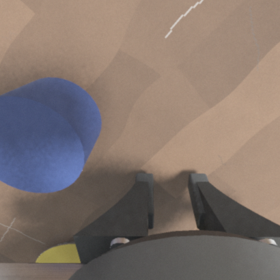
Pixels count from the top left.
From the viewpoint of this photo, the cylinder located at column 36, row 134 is 2.6 in away.
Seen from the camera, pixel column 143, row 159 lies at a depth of 4.1 in.
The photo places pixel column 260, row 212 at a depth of 4.6 in.
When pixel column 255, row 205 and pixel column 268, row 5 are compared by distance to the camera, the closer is pixel column 268, row 5.
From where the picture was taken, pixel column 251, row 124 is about 3.6 in away.
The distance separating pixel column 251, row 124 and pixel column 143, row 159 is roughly 2.1 in.
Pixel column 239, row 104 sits 3.4 in from the camera.
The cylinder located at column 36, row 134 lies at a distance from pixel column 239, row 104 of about 3.2 in.
